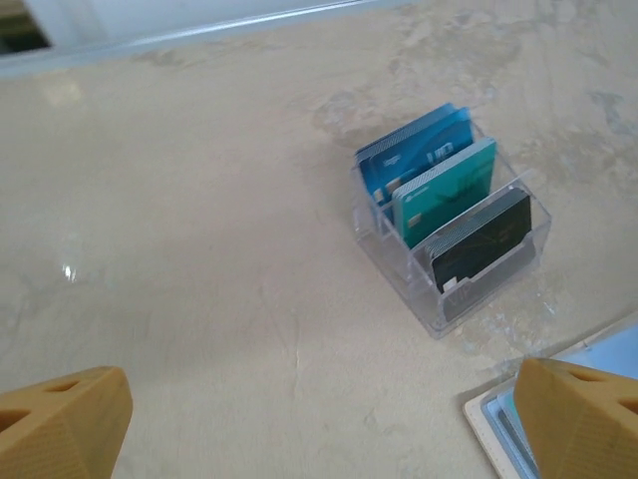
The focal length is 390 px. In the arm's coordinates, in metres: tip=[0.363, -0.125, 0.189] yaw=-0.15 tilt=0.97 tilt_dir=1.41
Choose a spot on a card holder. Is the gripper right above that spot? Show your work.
Card holder: pixel (406, 268)
Going straight down, the gripper lands at: (310, 425)
Gap right in the picture ~ 0.062 m
Gap up in the picture ~ 0.093 m
Picture right, in the arm's axes = (cos(yaw), sin(yaw)) = (cos(-0.15), sin(-0.15)) = (0.989, -0.149)
Picture up, in the arm's axes = (-sin(yaw), cos(yaw)) = (0.149, 0.989)
Move = gap right * picture right + gap up * picture up = 0.062 * (0.989, -0.149) + 0.093 * (0.149, 0.989) = (0.075, 0.083) m
Goal = tip + move = (0.363, -0.125) + (0.075, 0.083) = (0.438, -0.042) m
Distance to move = sqrt(0.075**2 + 0.083**2) = 0.112 m
Lined up (within 0.02 m)? 0.112 >= 0.02, so no
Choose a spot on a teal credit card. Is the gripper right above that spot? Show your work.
Teal credit card: pixel (433, 199)
Going straight down, the gripper lands at: (310, 425)
Gap right in the picture ~ 0.079 m
Gap up in the picture ~ 0.134 m
Picture right, in the arm's axes = (cos(yaw), sin(yaw)) = (cos(-0.15), sin(-0.15)) = (0.989, -0.149)
Picture up, in the arm's axes = (-sin(yaw), cos(yaw)) = (0.149, 0.989)
Move = gap right * picture right + gap up * picture up = 0.079 * (0.989, -0.149) + 0.134 * (0.149, 0.989) = (0.098, 0.121) m
Goal = tip + move = (0.363, -0.125) + (0.098, 0.121) = (0.461, -0.004) m
Distance to move = sqrt(0.098**2 + 0.121**2) = 0.156 m
Lined up (within 0.02 m)? 0.156 >= 0.02, so no
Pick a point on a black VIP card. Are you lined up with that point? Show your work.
Black VIP card: pixel (475, 243)
Going straight down, the gripper lands at: (310, 425)
Gap right in the picture ~ 0.105 m
Gap up in the picture ~ 0.104 m
Picture right, in the arm's axes = (cos(yaw), sin(yaw)) = (cos(-0.15), sin(-0.15)) = (0.989, -0.149)
Picture up, in the arm's axes = (-sin(yaw), cos(yaw)) = (0.149, 0.989)
Move = gap right * picture right + gap up * picture up = 0.105 * (0.989, -0.149) + 0.104 * (0.149, 0.989) = (0.119, 0.087) m
Goal = tip + move = (0.363, -0.125) + (0.119, 0.087) = (0.482, -0.038) m
Distance to move = sqrt(0.119**2 + 0.087**2) = 0.147 m
Lined up (within 0.02 m)? 0.147 >= 0.02, so no
